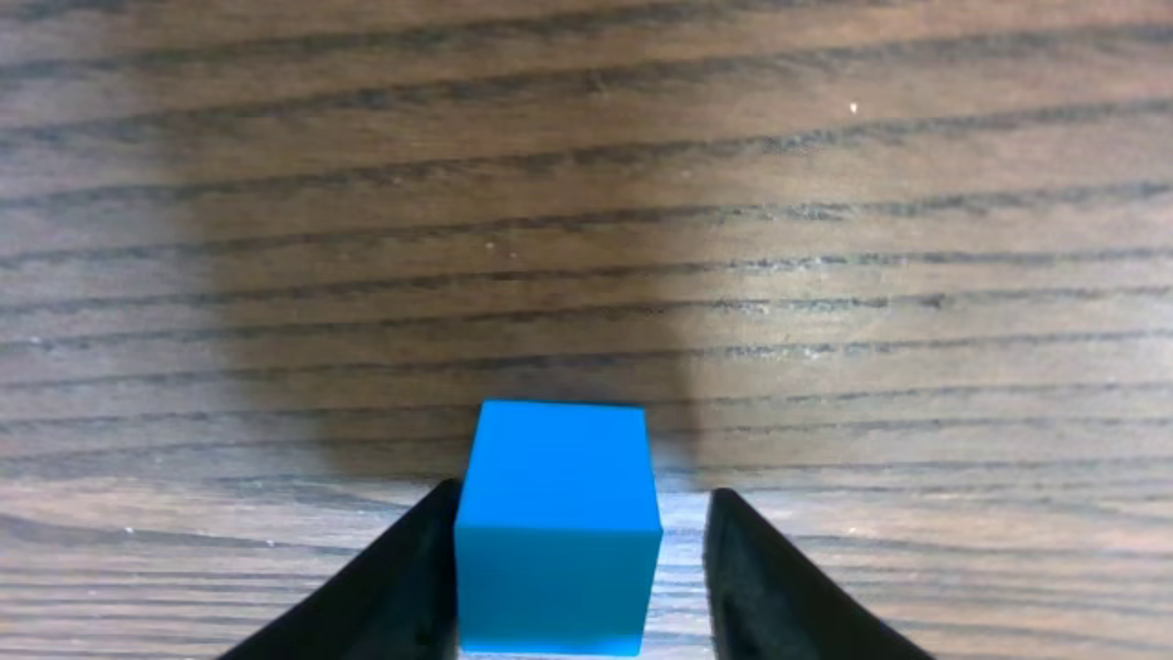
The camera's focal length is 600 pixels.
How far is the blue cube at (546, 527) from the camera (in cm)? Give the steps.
Physical span ≈ 2.5 cm
Edges: (457, 525), (660, 531)
Apparent span = √((660 - 457)² + (531 - 525)²) = 203 px
Distance = focal length × physical span / apparent span = 600 × 2.5 / 203 = 7.4 cm
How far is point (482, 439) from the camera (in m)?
0.087
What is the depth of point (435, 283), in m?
0.087
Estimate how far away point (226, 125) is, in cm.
7.7
